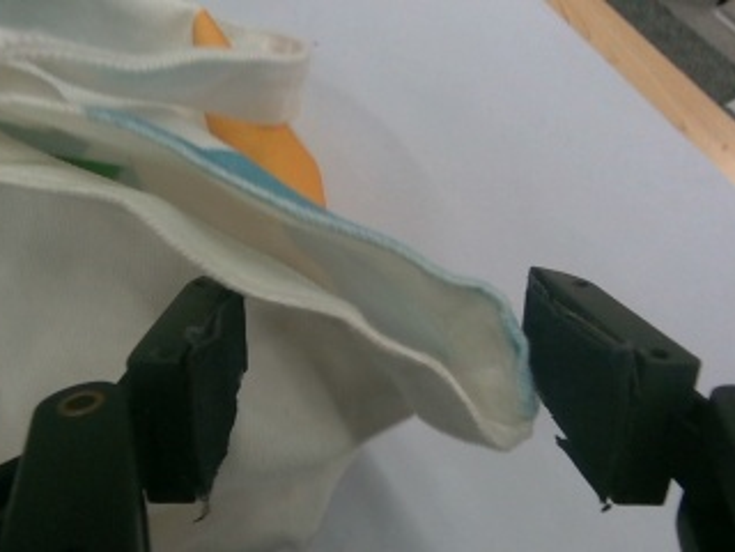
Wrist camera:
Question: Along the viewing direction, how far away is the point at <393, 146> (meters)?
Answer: 0.231

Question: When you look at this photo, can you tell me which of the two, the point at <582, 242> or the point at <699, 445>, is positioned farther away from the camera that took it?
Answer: point at <582, 242>

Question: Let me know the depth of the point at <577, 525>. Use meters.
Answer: 0.176

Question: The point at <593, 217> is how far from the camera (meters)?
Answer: 0.231

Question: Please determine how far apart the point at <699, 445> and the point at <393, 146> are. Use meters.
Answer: 0.186

